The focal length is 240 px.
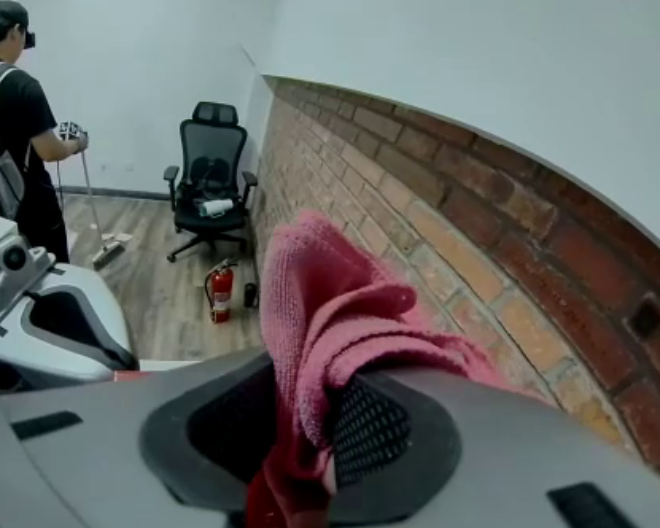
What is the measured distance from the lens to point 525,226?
27.8cm

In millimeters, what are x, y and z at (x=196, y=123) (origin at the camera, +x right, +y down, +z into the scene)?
(-1000, -1038, 1444)

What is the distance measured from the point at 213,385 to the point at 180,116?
251.1 centimetres

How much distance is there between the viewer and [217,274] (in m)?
1.253

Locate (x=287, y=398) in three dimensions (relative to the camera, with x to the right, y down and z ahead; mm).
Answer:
(-16, 53, 90)

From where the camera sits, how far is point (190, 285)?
5.237ft

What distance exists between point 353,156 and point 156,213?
2305 mm

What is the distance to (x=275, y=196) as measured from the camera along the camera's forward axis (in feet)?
4.673

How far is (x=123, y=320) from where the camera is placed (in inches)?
4.80

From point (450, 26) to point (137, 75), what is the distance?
2.594 metres

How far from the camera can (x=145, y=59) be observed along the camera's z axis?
1.281 m

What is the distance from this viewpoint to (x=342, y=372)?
0.266ft

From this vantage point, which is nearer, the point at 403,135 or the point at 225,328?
the point at 403,135

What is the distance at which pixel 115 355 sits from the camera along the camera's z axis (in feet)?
0.333

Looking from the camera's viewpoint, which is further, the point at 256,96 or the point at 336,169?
the point at 256,96

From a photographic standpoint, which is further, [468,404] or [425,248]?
[425,248]

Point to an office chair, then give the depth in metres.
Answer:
(209,183), 1.703 metres

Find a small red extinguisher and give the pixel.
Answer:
[220,288]

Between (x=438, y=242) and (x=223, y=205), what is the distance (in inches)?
63.23
